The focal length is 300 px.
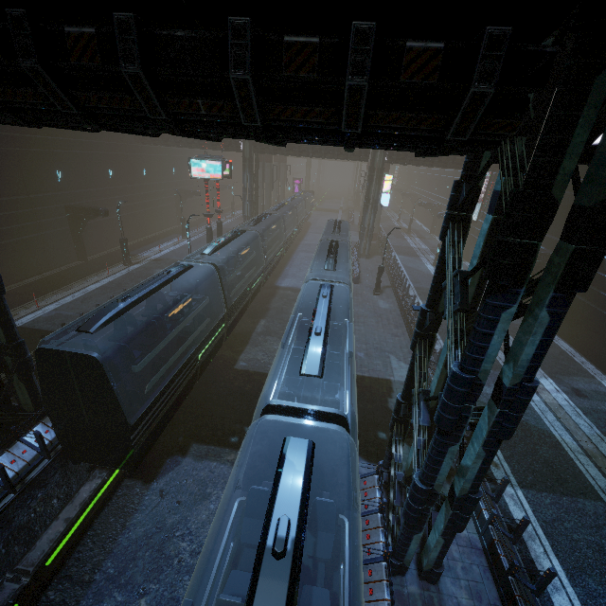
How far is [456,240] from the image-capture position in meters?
6.48

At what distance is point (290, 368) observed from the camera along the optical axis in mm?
9516

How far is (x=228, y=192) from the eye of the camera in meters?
61.7

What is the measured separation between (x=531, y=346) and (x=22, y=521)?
46.4ft

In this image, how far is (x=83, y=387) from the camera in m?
8.74

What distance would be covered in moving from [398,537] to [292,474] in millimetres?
4827

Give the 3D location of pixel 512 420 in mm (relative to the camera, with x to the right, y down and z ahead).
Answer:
(3777, 2123, 5457)

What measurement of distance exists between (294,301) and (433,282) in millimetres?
18806

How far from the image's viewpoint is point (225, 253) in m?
20.4

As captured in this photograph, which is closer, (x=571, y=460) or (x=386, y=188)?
(x=571, y=460)

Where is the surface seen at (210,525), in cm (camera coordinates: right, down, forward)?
(-300, 725, 985)

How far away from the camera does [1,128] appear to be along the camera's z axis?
803 inches

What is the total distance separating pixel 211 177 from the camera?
2481cm

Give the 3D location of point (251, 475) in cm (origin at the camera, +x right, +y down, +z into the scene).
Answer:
(-125, 419, 735)

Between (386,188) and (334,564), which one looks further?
(386,188)

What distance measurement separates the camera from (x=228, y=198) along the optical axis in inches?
2467

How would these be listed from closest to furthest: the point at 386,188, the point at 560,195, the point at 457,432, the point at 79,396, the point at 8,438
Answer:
1. the point at 560,195
2. the point at 457,432
3. the point at 79,396
4. the point at 8,438
5. the point at 386,188

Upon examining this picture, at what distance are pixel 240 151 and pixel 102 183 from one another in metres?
13.9

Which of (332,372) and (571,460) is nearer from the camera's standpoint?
(332,372)

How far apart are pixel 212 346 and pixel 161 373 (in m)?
4.25

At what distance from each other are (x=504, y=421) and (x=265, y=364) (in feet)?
44.6

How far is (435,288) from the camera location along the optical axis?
737cm

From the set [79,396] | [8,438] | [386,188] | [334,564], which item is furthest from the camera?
[386,188]
